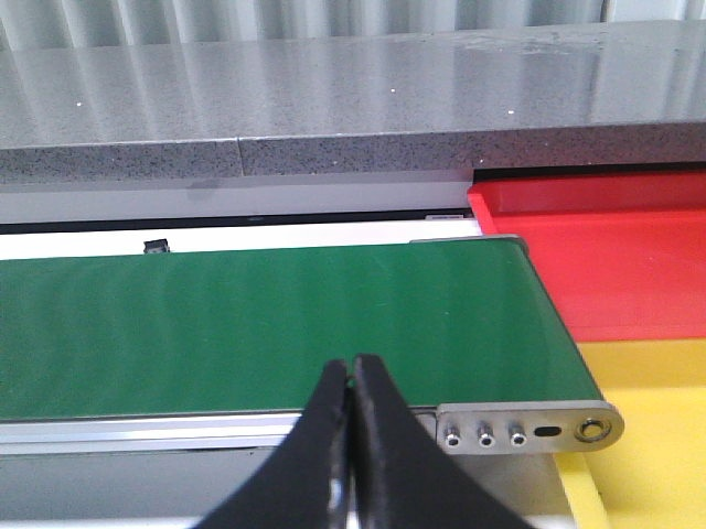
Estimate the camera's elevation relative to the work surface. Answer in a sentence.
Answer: The lens's height over the work surface is 0.202 meters.
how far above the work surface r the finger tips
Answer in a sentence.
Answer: The fingertips are 0.109 meters off the work surface.
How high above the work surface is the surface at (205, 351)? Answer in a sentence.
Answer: Measured up from the work surface, the surface at (205, 351) is at 0.000 meters.
